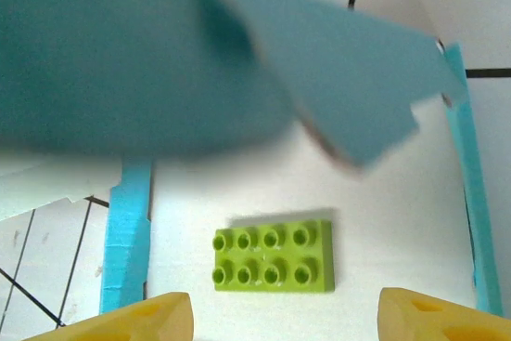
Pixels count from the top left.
- distance camera to the small yellow-green plastic brick at 287,256: 0.169m
- the small yellow-green plastic brick at 287,256 grasp width: 0.031m
